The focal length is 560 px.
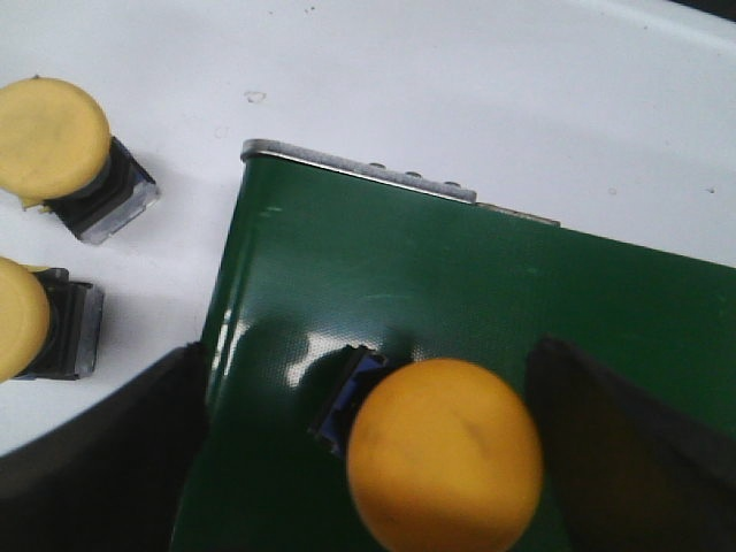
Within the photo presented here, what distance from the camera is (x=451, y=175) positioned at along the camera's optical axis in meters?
0.272

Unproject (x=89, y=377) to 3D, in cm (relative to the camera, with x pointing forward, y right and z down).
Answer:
(23.0, -11.3, 5.1)

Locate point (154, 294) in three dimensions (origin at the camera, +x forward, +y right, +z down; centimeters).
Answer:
(24.0, -9.1, 1.9)

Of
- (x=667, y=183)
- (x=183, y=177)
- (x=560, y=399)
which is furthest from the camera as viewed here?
(x=667, y=183)

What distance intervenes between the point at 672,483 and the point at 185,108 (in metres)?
0.238

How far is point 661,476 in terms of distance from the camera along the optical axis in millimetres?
77

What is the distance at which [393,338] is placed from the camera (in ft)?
0.601

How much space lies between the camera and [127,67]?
0.254m

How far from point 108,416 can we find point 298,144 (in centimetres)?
19.3

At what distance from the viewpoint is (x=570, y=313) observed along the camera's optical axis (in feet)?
0.639

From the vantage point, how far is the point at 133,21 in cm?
25.8

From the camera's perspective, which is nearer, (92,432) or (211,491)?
(92,432)

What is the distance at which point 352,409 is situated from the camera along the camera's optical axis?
0.521 feet

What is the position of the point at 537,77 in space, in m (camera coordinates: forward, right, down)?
(0.290, 0.086, -0.088)

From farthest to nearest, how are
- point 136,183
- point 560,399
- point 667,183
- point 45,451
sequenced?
1. point 667,183
2. point 136,183
3. point 560,399
4. point 45,451

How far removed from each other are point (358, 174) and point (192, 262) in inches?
3.80

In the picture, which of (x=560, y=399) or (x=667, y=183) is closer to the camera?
(x=560, y=399)

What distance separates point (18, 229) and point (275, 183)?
0.411 ft

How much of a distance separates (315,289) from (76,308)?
0.300 ft

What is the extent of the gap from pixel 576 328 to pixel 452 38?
164 mm

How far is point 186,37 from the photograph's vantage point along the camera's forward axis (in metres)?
0.261

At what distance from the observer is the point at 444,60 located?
282 mm
